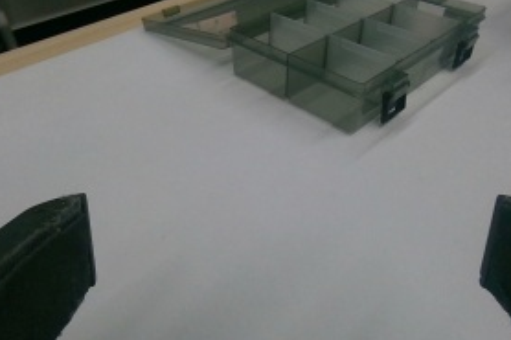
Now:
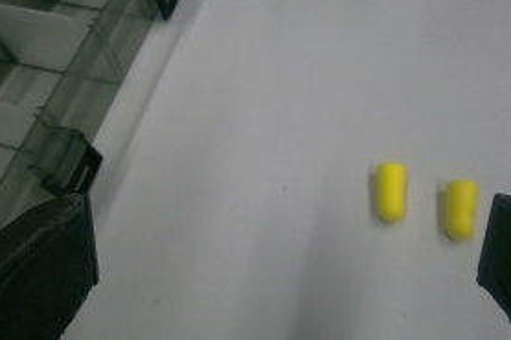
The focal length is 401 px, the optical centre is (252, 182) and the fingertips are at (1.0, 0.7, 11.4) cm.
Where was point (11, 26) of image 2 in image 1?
[375, 35]
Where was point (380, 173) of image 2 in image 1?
out of view
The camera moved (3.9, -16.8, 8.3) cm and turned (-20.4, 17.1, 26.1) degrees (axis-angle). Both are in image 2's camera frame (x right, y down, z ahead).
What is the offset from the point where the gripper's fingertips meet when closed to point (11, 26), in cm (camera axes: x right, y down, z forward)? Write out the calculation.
Same point in image 1: (375, 35)
Lens distortion: small
Corrected for the turn = (375, 35) rotated by (20.4, -17.1, -26.1) degrees = (138, -173)
Parallax in y = -173 - 26 = -199 px
Pixels from centre = -173 - 182 = -355 px
Depth = (focal length × move down - pixels from centre × move ahead) / parallax = (401 × (-16.8) - (-355) × 8.3) / (-199) = (-6736.8 - (-2946.5)) / (-199) = -3790.3 / (-199) = 19.0 cm
Right of the camera = (x - centre x) × depth / focal length = (11 - 252) × 19.0 / 401 = -11.4 cm
Down from the camera = (y - centre y) × depth / focal length = (26 - 182) × 19.0 / 401 = -7.4 cm
From the fingertips = (right, down, depth) - fingertips = (-11.4, -7.4, 19.0) - (1.0, 0.7, 11.4) = (-12.4, -8.1, 7.6) cm
Between the fingers? no
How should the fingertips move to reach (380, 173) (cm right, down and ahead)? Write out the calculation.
Same point in image 1: out of view, so can't triangulate
Depth by eye ≈ 17.6 cm
Right of the camera = (x - centre x) × depth / focal length = (380 - 252) × 17.6 / 401 = 5.6 cm
Down from the camera = (y - centre y) × depth / focal length = (173 - 182) × 17.6 / 401 = -0.4 cm
From the fingertips = (right, down, depth) - fingertips = (5.6, -0.4, 17.6) - (1.0, 0.7, 11.4) = (4.6, -1.1, 6.2) cm
Between the fingers? no
